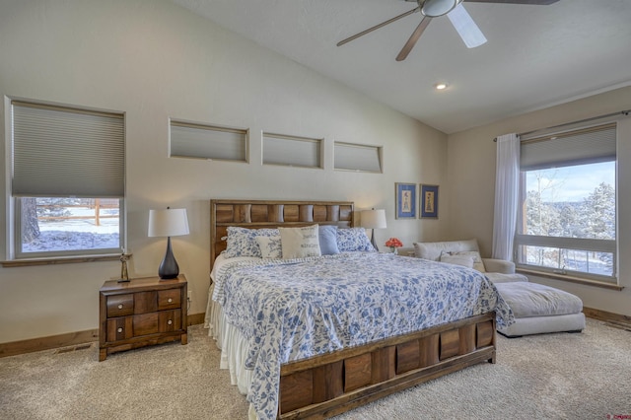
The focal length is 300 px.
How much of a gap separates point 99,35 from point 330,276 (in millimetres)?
3358

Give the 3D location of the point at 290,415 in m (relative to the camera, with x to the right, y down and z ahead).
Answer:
(-0.15, 1.21, 1.75)

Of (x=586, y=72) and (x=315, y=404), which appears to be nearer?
(x=315, y=404)

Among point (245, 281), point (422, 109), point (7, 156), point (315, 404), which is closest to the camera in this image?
point (315, 404)

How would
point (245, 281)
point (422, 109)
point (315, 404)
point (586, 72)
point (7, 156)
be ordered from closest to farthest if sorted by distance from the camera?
point (315, 404) → point (245, 281) → point (7, 156) → point (586, 72) → point (422, 109)

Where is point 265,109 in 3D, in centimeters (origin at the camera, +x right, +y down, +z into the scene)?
(-65, -131, 388)

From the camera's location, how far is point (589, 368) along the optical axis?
2.48 metres

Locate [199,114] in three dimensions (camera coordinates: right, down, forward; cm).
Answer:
(-137, -113, 352)

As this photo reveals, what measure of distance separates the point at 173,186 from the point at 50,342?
1.89m

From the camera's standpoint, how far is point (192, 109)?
3.48 meters

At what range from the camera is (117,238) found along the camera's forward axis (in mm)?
3293

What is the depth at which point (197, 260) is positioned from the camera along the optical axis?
351 cm

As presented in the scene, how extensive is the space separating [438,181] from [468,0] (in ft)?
12.1

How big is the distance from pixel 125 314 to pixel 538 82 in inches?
205

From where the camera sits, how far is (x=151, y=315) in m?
2.80

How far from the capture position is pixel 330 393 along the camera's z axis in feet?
6.21

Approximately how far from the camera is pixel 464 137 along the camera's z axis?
5.23 metres

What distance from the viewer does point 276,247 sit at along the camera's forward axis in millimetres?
3225

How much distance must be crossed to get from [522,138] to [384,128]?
2.00 metres

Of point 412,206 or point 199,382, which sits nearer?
point 199,382

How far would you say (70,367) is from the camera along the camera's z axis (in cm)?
253

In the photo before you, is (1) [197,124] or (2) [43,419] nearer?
(2) [43,419]

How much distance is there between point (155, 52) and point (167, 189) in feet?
4.97
